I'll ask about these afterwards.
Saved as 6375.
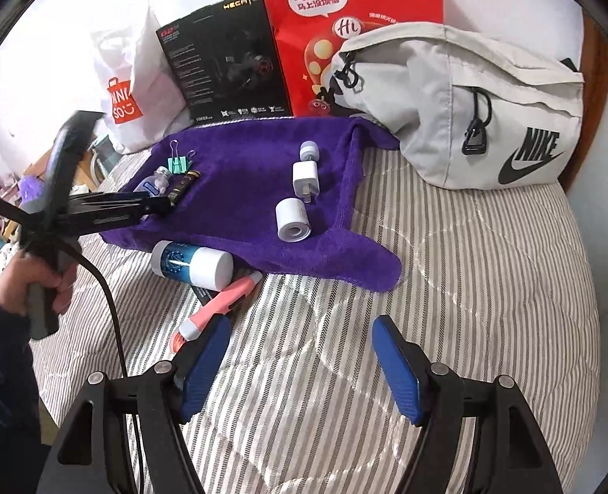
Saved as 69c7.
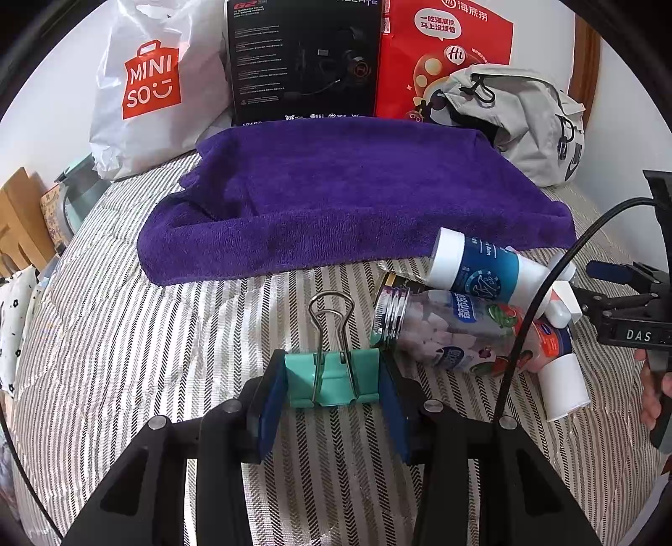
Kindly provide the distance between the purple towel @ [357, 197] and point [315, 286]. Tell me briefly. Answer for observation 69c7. Somewhere around 0.095 meters.
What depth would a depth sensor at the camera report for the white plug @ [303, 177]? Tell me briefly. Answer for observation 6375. I'd say 0.243 meters.
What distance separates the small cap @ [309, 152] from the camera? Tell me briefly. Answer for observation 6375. Close to 0.277 meters.
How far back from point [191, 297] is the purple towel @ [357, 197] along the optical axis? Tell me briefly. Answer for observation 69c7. Around 0.055 meters deeper.
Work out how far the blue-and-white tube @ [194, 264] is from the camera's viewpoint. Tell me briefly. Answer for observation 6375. It's 0.193 meters away.
